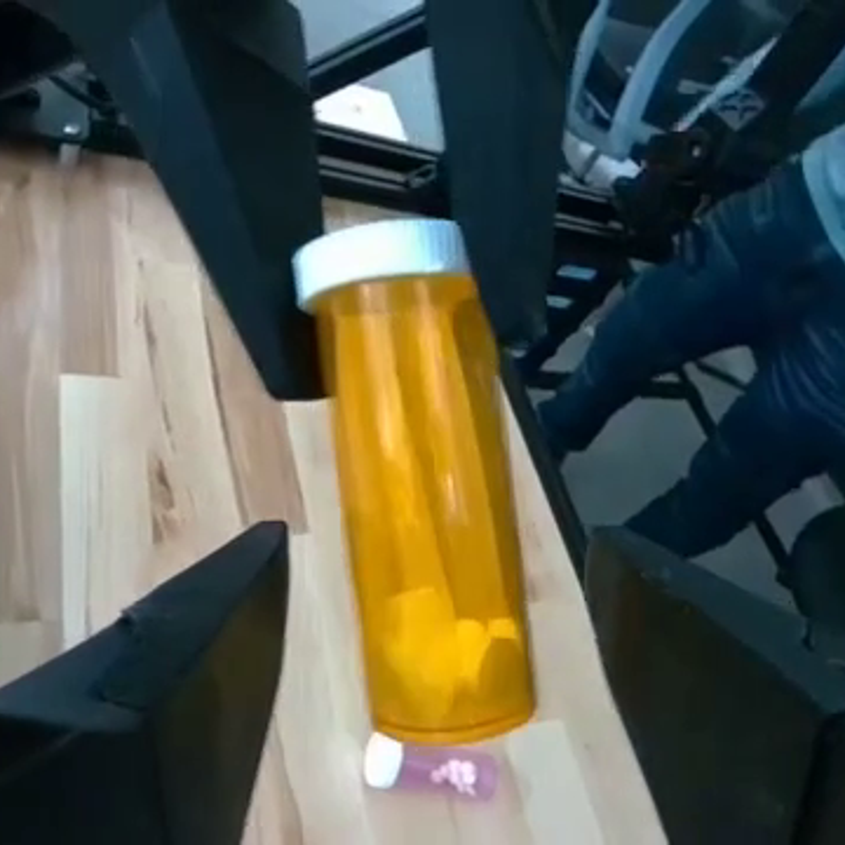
**How far do the fingertips need to slide left or right to match up with the orange bottle at pixel (414,529)?**
left: 6mm

**Homework: in the wrist camera image, how far above or below the gripper axis is the orange bottle at pixel (414,529)?**
up: 11mm

